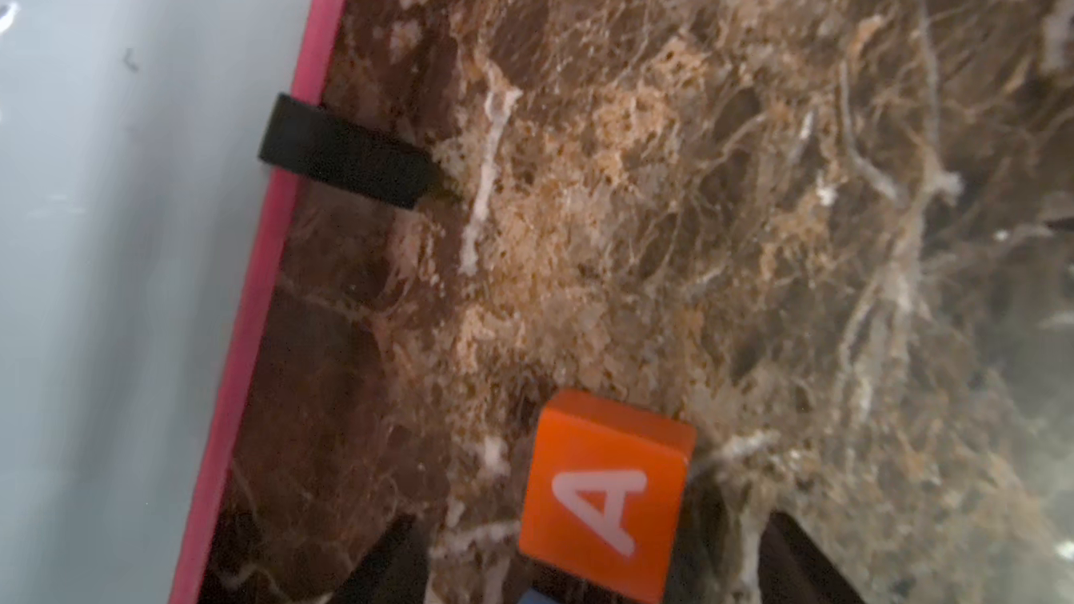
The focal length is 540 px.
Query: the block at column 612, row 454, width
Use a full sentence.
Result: The block at column 612, row 454 measures 0.030 metres across.
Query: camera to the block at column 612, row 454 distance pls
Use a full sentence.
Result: As far as I can tell, the block at column 612, row 454 is 0.103 metres from the camera.
